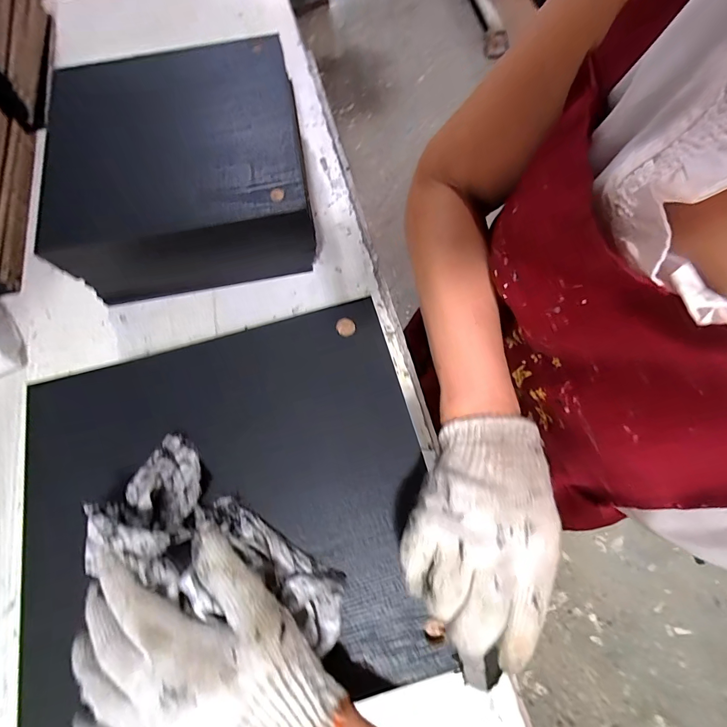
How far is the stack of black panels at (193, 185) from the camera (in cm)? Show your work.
Opposite edges: (39, 203), (304, 160)
True size ≈ 34.7 cm
Size in the image = sqrt((304 - 39)^2 + (203 - 160)^2) = 268 px
Focal length ≈ 380 px
Depth = focal length * true size / size in the image = 380 * 34.7 / 268 = 49.2 cm
